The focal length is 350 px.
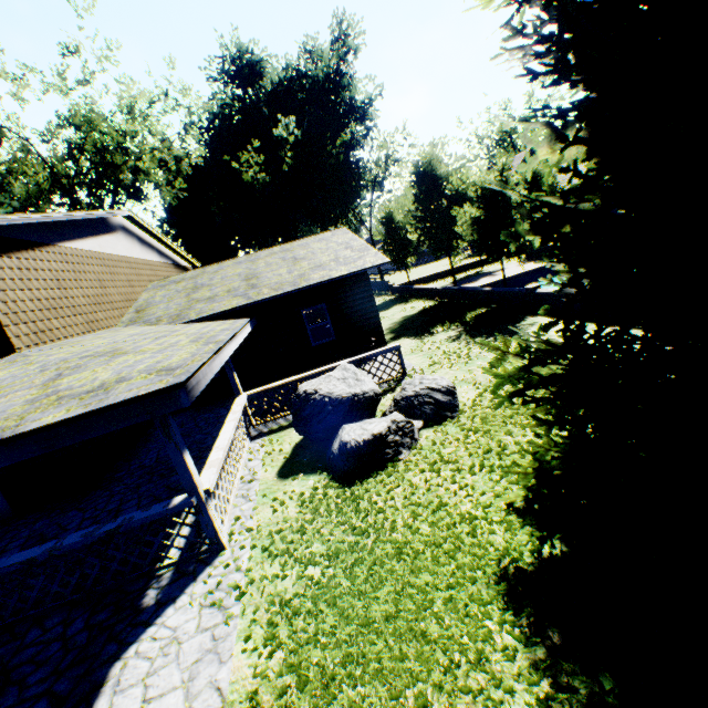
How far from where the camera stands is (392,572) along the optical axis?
4.40 metres

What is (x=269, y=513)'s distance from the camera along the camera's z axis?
635 centimetres

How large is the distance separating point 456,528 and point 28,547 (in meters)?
9.07

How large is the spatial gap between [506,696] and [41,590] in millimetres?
7465

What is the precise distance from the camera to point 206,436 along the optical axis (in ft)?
36.3

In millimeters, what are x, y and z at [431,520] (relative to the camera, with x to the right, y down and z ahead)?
(1108, 2366, 5031)

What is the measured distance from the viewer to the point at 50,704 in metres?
4.08

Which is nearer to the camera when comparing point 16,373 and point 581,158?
point 581,158

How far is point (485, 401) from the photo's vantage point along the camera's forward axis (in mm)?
8109

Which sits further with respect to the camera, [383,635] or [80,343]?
[80,343]

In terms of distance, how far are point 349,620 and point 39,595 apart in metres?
5.10

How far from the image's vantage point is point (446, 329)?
15.4m

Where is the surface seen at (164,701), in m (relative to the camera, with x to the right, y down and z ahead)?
(-2.01, 3.68, 3.74)

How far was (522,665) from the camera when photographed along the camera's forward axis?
3098 mm

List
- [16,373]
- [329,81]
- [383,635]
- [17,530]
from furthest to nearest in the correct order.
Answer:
[329,81] > [17,530] > [16,373] > [383,635]

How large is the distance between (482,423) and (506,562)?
3.27 meters

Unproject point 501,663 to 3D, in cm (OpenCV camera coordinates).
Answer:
(135, 282, 323)

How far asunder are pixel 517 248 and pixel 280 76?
171ft

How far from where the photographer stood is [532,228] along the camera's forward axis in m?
3.88

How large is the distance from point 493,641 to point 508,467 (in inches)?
107

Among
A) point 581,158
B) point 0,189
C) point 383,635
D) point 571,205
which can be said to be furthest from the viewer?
point 0,189

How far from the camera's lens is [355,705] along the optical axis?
3.17m

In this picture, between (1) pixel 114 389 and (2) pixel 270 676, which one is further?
(1) pixel 114 389
